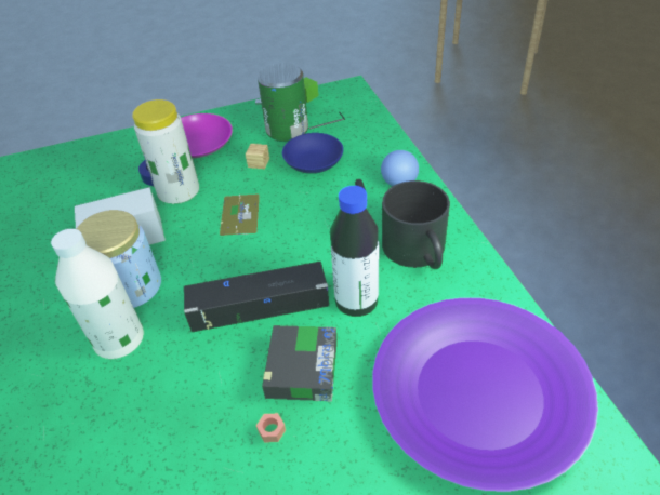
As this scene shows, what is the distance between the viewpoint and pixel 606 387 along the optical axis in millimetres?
1575

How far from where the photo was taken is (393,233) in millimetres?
765

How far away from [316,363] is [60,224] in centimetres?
48.1

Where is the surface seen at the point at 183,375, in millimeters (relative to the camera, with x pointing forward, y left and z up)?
(694, 171, -149)

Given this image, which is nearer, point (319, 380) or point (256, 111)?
point (319, 380)

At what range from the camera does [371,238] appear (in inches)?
25.83

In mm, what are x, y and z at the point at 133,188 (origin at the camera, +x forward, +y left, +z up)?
(943, 311, 93)

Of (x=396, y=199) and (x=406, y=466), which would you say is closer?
(x=406, y=466)

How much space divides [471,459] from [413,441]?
0.193ft

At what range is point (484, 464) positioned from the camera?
589 millimetres

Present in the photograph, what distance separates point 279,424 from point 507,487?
0.235m

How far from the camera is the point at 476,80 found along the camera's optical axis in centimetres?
269.0

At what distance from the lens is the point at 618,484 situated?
0.578m

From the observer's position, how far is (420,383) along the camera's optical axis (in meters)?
0.664

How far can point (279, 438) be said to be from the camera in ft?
2.065

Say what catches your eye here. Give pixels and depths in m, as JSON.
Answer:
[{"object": "card", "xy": [239, 214], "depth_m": 0.885}, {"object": "box", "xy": [255, 296], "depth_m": 0.720}, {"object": "nut", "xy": [267, 422], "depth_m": 0.639}, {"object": "bowl", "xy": [206, 133], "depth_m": 1.033}]

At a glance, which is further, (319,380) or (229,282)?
(229,282)

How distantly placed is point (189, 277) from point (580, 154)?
75.23 inches
